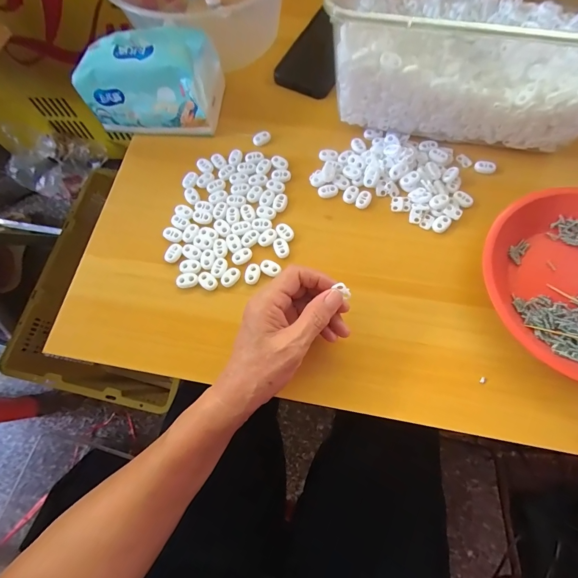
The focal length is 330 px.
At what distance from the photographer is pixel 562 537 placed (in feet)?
1.358

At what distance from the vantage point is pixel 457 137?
378mm

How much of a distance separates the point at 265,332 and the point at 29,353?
2.120 ft

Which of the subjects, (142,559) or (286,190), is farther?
(286,190)

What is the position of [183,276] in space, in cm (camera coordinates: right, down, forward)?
(-11.0, -1.3, 34.5)

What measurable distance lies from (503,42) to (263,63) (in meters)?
0.295

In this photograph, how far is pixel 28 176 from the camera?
925 millimetres

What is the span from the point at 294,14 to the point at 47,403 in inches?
39.34

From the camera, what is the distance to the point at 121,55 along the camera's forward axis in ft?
1.148

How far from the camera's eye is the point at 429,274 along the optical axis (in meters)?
0.339

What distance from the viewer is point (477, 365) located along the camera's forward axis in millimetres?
308

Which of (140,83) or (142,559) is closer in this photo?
(142,559)

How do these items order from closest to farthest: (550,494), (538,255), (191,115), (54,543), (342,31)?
(54,543), (342,31), (538,255), (191,115), (550,494)

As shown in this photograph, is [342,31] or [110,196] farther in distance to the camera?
[110,196]

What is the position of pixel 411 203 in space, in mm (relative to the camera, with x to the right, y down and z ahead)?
(136, -95, 367)

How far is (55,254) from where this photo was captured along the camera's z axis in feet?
2.298

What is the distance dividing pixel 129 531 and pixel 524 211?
1.520ft

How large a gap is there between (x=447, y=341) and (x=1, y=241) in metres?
1.043

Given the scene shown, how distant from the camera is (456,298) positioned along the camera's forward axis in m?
0.324

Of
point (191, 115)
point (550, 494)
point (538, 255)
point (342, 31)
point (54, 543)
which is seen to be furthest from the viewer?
point (550, 494)

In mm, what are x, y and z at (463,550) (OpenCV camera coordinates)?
(362, 543, 688)

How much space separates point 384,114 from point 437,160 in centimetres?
7.9

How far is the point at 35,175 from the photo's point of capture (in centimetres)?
93.5
